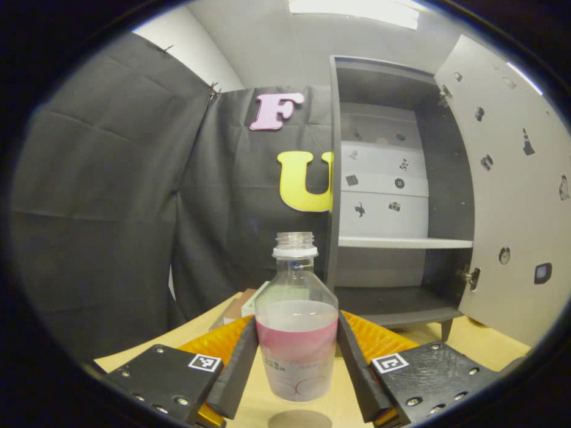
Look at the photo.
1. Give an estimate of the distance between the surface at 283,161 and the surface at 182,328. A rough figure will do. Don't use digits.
Eight hundred seventy-eight millimetres.
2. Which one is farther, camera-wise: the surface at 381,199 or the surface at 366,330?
The surface at 381,199.
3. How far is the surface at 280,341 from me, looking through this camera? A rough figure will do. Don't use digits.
One hundred two millimetres.
